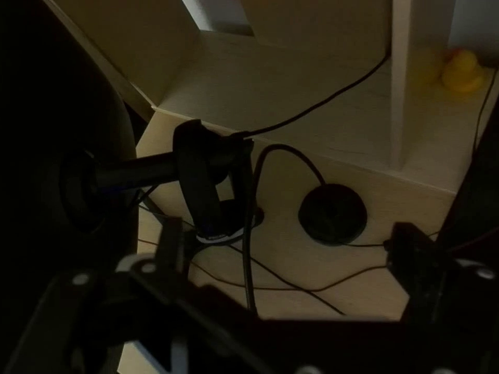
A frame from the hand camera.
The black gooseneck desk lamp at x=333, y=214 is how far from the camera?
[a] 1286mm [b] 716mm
b

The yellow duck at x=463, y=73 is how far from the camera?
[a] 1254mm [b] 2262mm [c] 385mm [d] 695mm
d

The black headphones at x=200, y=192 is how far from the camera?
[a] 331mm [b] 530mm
b

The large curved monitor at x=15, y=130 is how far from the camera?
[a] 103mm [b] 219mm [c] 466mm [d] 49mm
c

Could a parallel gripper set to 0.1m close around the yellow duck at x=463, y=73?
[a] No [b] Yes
b

